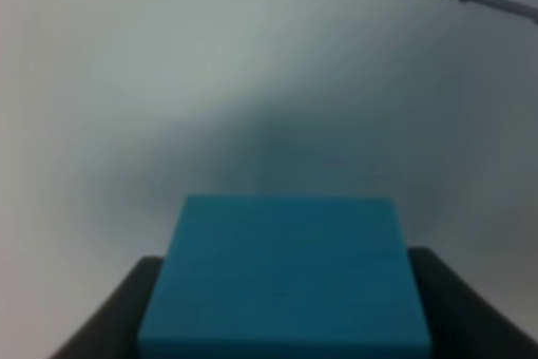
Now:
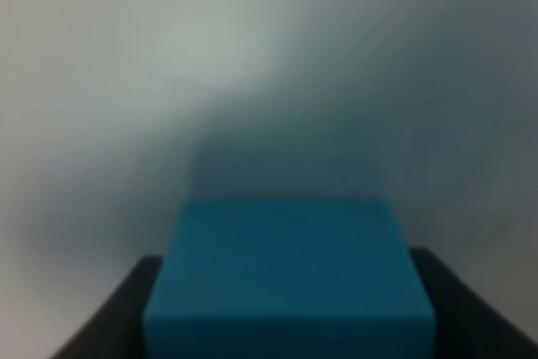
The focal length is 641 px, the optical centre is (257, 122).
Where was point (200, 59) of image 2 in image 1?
[193, 104]
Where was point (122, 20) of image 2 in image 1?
[131, 74]
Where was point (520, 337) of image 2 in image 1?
on the gripper
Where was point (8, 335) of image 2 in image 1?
[35, 336]
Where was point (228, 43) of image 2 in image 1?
[215, 91]
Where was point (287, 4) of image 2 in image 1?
[262, 60]
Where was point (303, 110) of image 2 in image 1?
[276, 144]
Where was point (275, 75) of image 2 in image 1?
[253, 116]
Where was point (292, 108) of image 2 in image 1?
[268, 143]
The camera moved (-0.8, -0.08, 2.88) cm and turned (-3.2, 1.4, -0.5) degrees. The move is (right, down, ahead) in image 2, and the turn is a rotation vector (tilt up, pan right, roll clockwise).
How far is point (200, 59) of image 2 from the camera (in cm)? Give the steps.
Same point in image 1: (193, 104)
Lens distortion: small
Corrected for the turn = (193, 104) rotated by (3.2, -1.4, 0.5) degrees = (177, 67)
Parallax in x = 177 - 200 = -23 px
Pixels from centre = 177 - 257 = -80 px
Depth = (focal length * move right - pixels from centre * move ahead) / parallax = (641 * (-0.8) - (-80) * 2.88) / (-23) = (-512.8 - (-230.4)) / (-23) = -282.4 / (-23) = 12.3 cm
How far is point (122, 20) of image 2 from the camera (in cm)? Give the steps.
Same point in image 1: (131, 74)
Lens distortion: small
Corrected for the turn = (131, 74) rotated by (3.2, -1.4, 0.5) degrees = (114, 36)
Parallax in y = 36 - 20 = 16 px
Pixels from centre = 36 - 122 = -86 px
Depth = (focal length * move down - pixels from centre * move ahead) / parallax = (641 * (-0.08) - (-86) * 2.88) / 16 = (-51.28 - (-247.68)) / 16 = 196.4 / 16 = 12.3 cm
